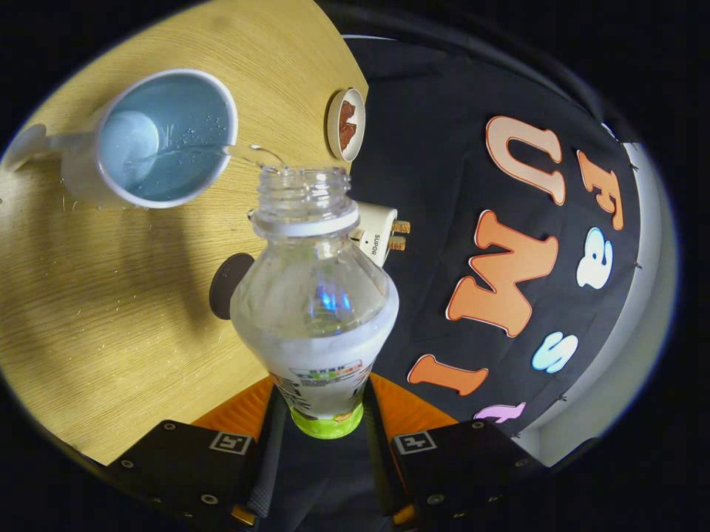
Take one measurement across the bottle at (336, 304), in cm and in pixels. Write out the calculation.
Physical size ≈ 5.6 cm
Edge pixels: (240, 281), (395, 318)
Size in pixels = √((395 − 240)² + (318 − 281)²) = 159 px
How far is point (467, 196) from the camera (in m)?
0.533
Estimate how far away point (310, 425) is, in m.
0.133
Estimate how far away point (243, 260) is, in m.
0.333
